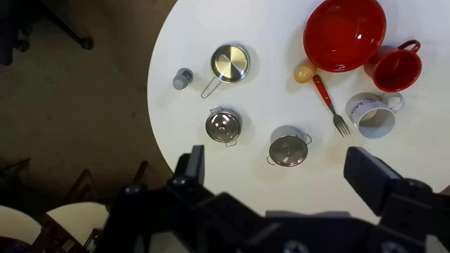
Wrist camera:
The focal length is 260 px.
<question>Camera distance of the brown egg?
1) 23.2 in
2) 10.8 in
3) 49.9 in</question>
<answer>1</answer>
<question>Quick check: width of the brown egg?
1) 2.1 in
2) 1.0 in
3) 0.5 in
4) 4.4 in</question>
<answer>1</answer>
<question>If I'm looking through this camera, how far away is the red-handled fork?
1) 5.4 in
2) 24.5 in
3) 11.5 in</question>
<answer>2</answer>
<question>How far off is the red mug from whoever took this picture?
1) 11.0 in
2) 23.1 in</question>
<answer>2</answer>
